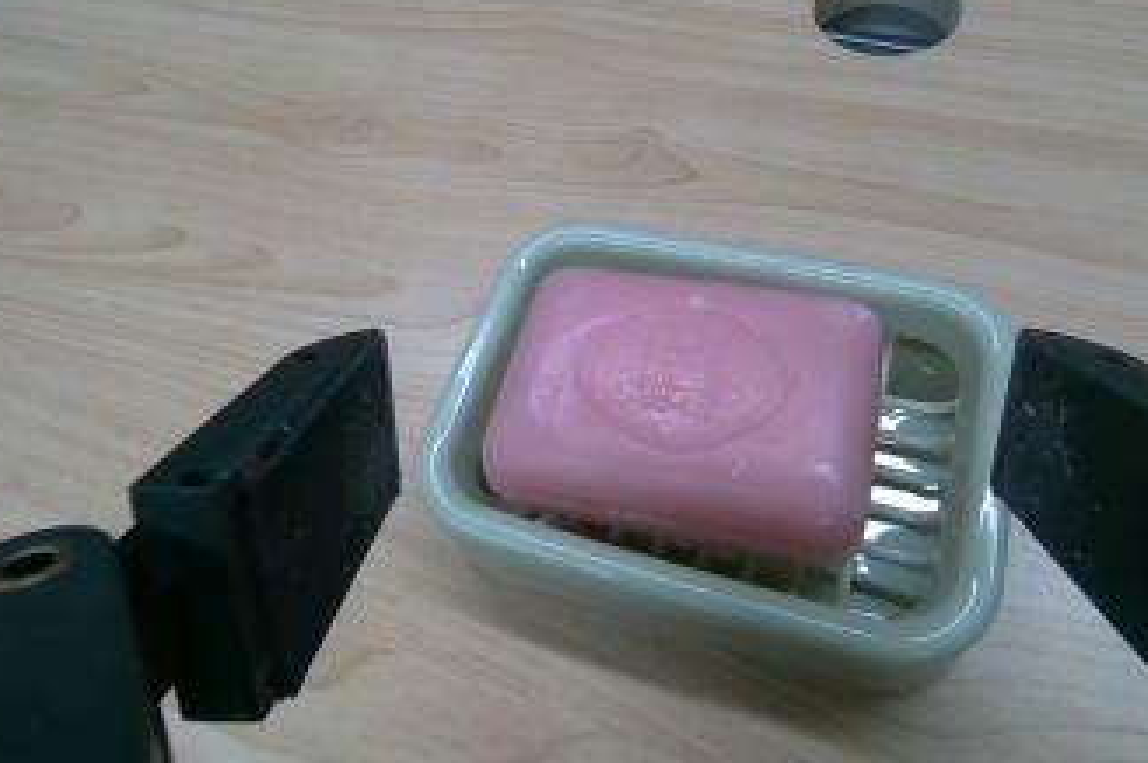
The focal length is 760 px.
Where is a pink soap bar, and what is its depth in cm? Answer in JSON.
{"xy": [687, 407], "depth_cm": 15.1}
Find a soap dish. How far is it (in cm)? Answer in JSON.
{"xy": [866, 624], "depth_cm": 13.8}
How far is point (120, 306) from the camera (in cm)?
24.6
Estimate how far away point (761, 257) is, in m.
0.180
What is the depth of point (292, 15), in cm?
31.4
